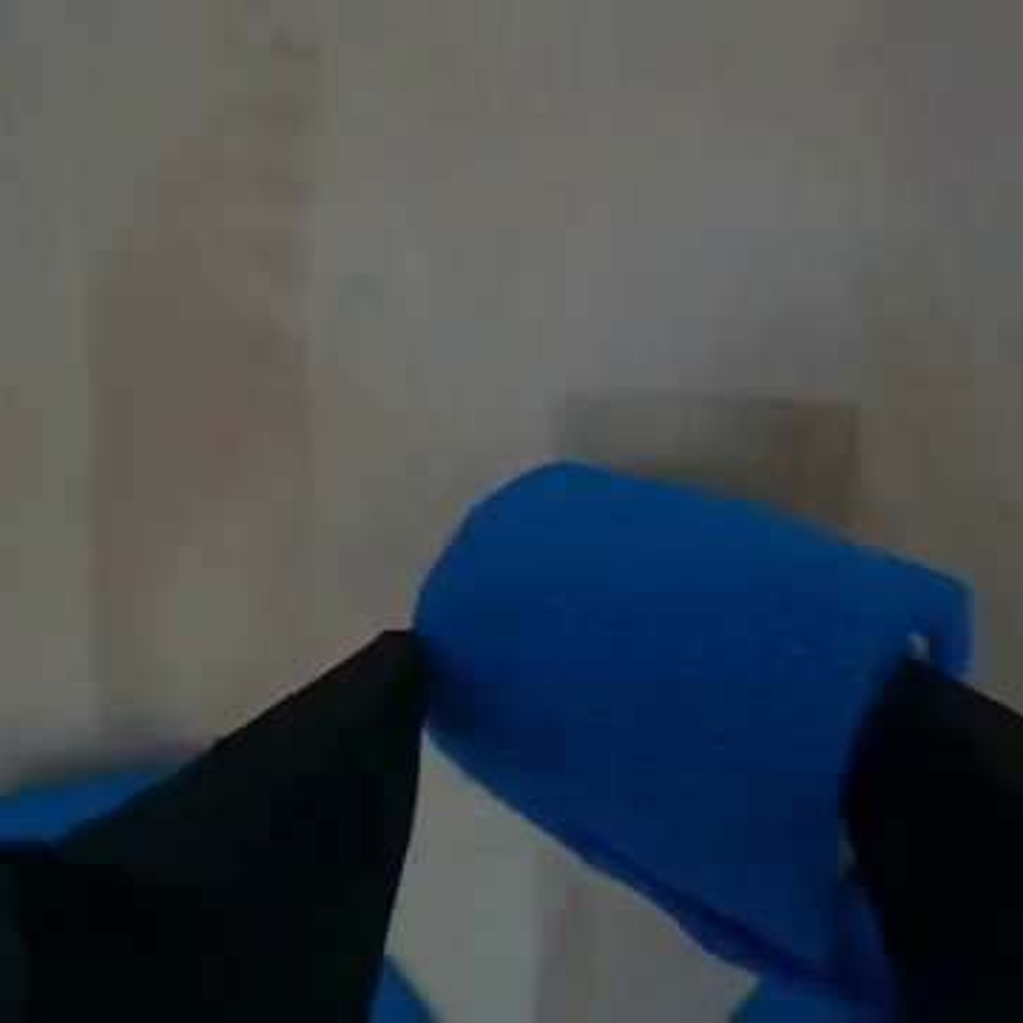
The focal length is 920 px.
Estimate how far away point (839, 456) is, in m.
0.128
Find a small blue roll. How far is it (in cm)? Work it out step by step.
Pixel: (669, 637)
Edges: (418, 630), (843, 767)
Apparent size = √((843 - 418)² + (767 - 630)²) = 447 px
Actual size ≈ 4.7 cm
Depth = focal length · actual size / apparent size = 920 · 4.7 / 447 = 9.7 cm
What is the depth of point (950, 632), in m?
0.097
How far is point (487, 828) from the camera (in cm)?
14.8
